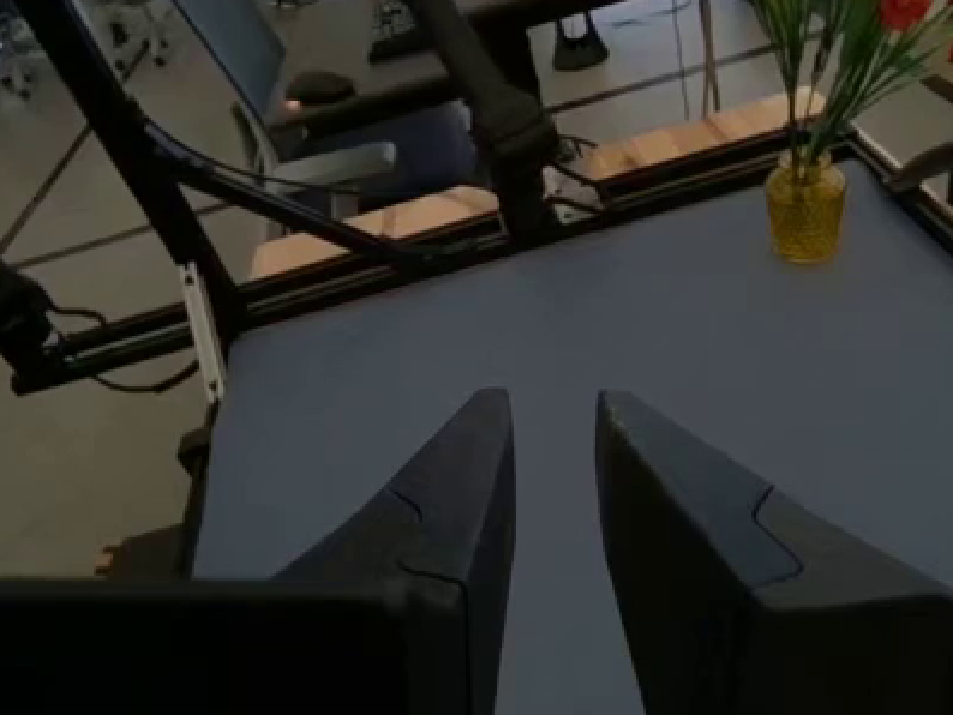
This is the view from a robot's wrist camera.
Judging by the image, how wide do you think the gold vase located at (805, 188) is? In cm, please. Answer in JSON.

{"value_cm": 6.4}

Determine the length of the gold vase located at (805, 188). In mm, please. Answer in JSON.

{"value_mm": 95}

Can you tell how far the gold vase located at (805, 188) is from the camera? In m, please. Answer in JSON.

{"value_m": 0.722}

